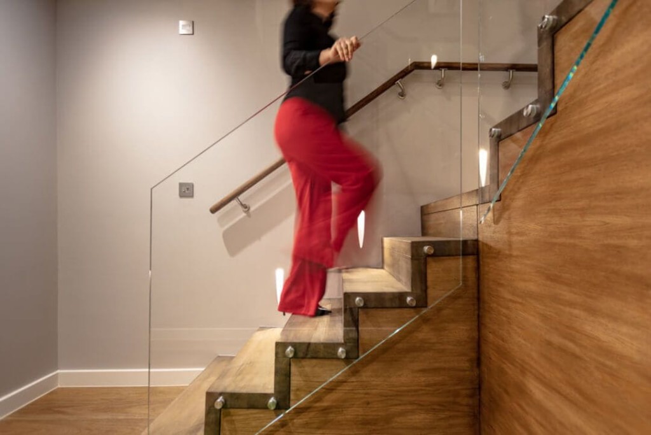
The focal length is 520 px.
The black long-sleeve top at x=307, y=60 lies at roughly 2.54 m from the camera.
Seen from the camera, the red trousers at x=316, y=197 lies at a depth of 2.49 m.
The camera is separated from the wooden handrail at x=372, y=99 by 2.53 m.
